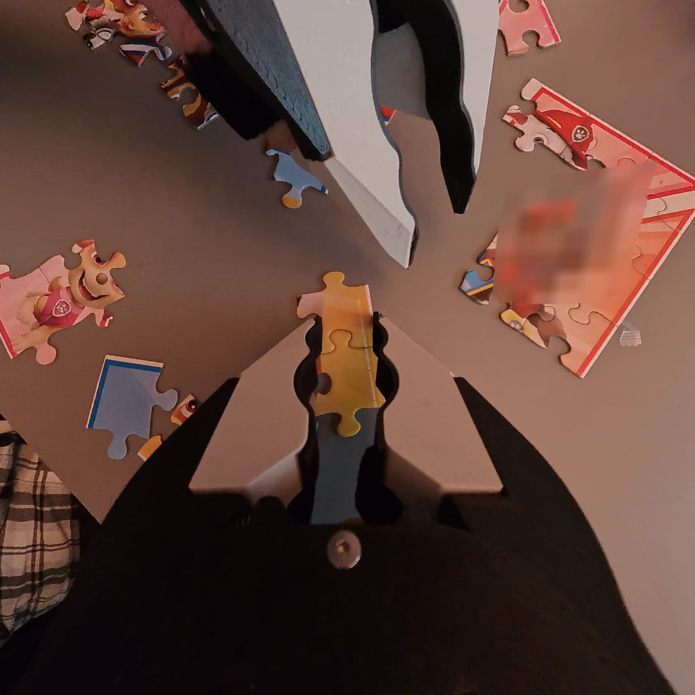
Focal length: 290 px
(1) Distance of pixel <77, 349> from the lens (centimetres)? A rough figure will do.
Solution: 16 cm.
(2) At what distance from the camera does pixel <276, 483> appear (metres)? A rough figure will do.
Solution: 0.07 m.
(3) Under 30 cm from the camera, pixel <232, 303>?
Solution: Yes.
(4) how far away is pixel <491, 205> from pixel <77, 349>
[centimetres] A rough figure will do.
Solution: 24 cm.
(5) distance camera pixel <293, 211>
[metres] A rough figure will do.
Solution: 0.16 m.
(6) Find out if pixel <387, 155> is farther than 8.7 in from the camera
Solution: No.
